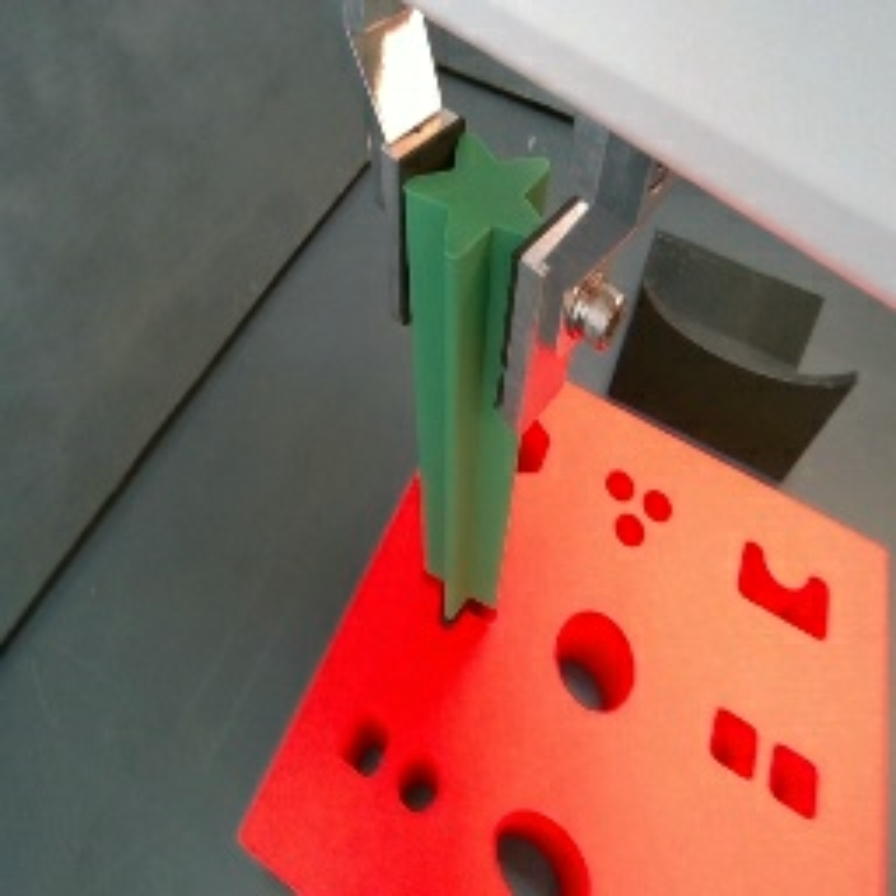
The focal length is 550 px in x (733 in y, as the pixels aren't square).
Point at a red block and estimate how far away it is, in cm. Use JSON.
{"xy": [729, 631], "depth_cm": 25.1}
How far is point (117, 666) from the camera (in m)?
0.284
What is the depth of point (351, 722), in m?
0.231
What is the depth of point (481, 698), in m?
0.235
